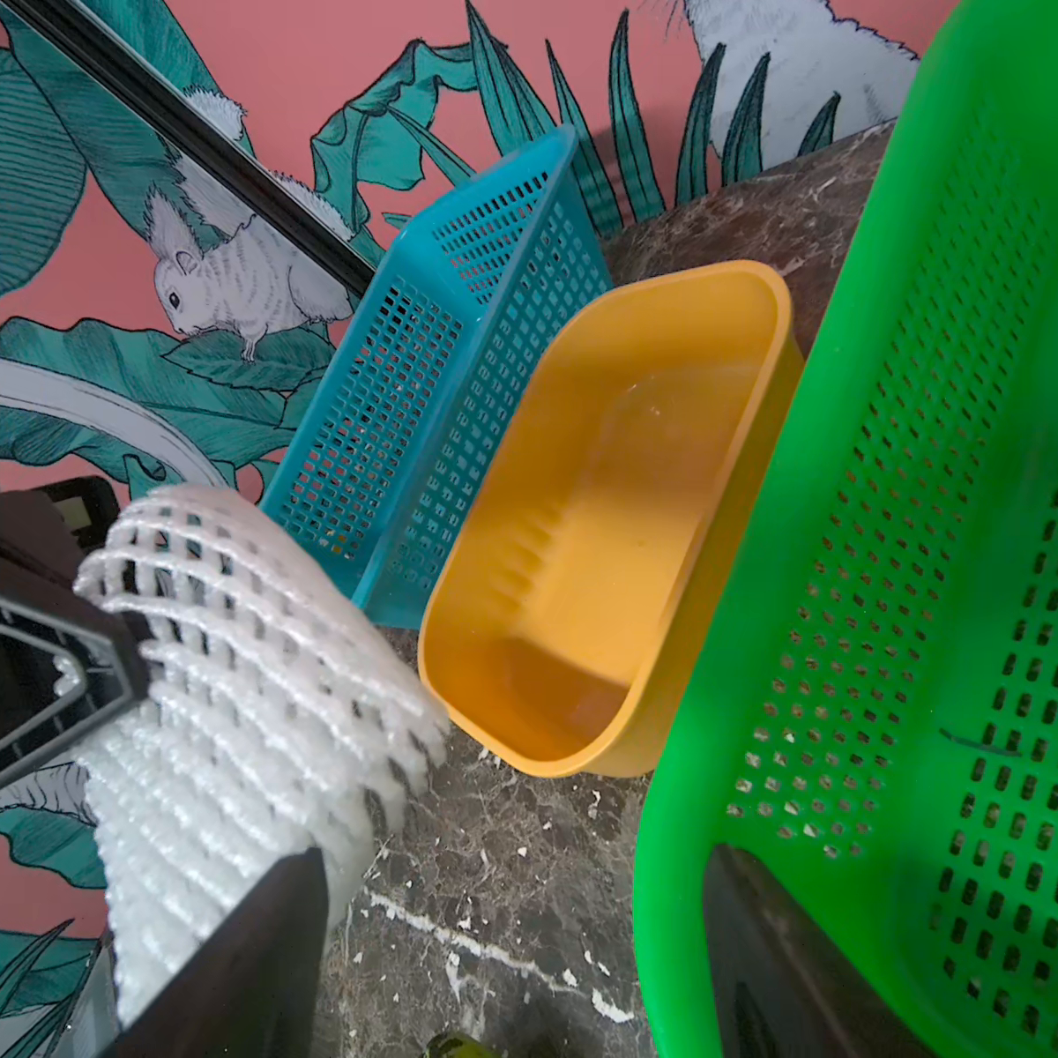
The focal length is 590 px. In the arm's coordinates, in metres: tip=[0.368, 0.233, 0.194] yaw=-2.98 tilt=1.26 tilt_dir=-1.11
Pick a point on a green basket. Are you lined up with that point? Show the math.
Green basket: pixel (1020, 714)
Going straight down, the gripper lands at: (862, 980)
Gap right in the image ≈ 0.072 m
Gap up in the image ≈ 0.065 m
Image right, in the arm's axes = (cos(yaw), sin(yaw)) = (cos(-2.98), sin(-2.98)) = (-0.987, -0.161)
Image up, in the arm's axes = (-sin(yaw), cos(yaw)) = (0.161, -0.987)
Move = gap right × image right + gap up × image up = 0.072 × (-0.987, -0.161) + 0.065 × (0.161, -0.987) = (-0.061, -0.076) m
Goal = tip + move = (0.368, 0.233) + (-0.061, -0.076) = (0.307, 0.157) m
Distance to move = √((-0.061)² + (-0.076)²) = 0.097 m
Lined up (within 0.02 m)? 0.097 ≥ 0.02, so no
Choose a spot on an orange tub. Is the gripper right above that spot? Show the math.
Orange tub: pixel (579, 585)
Going straight down, the gripper lands at: (862, 980)
Gap right in the image ≈ -0.094 m
Gap up in the image ≈ 0.189 m
Image right, in the arm's axes = (cos(yaw), sin(yaw)) = (cos(-2.98), sin(-2.98)) = (-0.987, -0.161)
Image up, in the arm's axes = (-sin(yaw), cos(yaw)) = (0.161, -0.987)
Move = gap right × image right + gap up × image up = -0.094 × (-0.987, -0.161) + 0.189 × (0.161, -0.987) = (0.123, -0.171) m
Goal = tip + move = (0.368, 0.233) + (0.123, -0.171) = (0.491, 0.062) m
Distance to move = √(0.123² + (-0.171)²) = 0.211 m
Lined up (within 0.02 m)? 0.211 ≥ 0.02, so no
